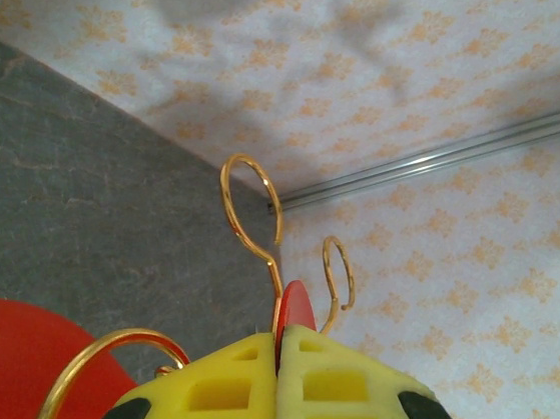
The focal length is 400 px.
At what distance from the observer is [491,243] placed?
0.71 m

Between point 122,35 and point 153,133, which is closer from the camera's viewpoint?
point 122,35

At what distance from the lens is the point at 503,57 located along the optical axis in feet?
1.77

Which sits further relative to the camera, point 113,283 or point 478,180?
point 478,180

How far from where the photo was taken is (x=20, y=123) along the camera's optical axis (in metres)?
0.41

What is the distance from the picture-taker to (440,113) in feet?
2.17

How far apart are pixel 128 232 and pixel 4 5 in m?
0.27

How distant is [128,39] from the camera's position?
0.44 m

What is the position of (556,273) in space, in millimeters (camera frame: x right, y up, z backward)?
(463, -107, -656)

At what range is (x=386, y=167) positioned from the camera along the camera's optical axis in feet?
2.67

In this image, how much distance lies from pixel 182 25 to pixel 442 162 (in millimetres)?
558

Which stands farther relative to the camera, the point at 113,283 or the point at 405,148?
the point at 405,148

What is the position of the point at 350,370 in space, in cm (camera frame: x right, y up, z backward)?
(1.3, -2.9, -7.1)

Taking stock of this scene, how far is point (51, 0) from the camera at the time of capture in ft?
1.25

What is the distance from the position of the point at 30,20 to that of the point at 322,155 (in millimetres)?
503

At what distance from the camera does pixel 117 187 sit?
20.05 inches

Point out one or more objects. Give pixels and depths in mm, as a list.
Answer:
- red bowl [15, 362]: 127 mm

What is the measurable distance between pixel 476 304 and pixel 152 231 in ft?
1.86
